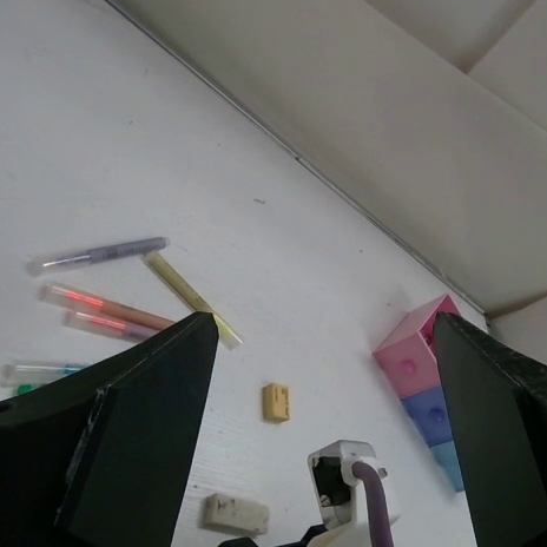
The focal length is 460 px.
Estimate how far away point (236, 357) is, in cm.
43.9
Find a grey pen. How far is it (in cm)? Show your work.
Position in the image: (97, 255)
Edge pixels: (28, 268), (168, 241)
Apparent size = √((168 − 28)² + (268 − 241)²) = 143 px
Real size ≈ 11.9 cm
Distance from the camera = focal length × real size / apparent size = 460 × 11.9 / 143 = 38.3 cm
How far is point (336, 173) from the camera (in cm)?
76.5
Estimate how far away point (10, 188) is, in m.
0.346
